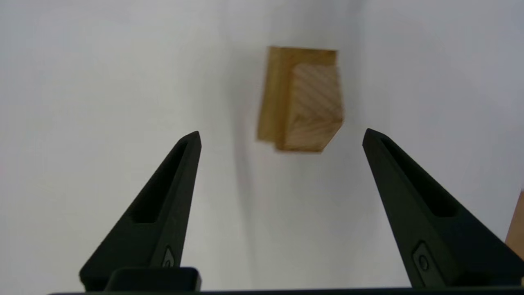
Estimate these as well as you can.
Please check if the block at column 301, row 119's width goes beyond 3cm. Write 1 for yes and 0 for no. 1
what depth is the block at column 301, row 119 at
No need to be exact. It's about 15cm away.
